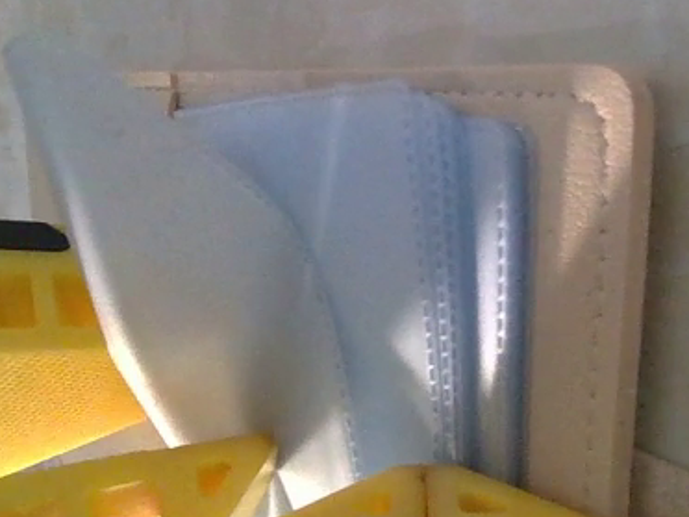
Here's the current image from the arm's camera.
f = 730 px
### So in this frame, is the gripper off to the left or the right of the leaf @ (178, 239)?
right

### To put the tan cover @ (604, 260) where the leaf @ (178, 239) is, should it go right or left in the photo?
left

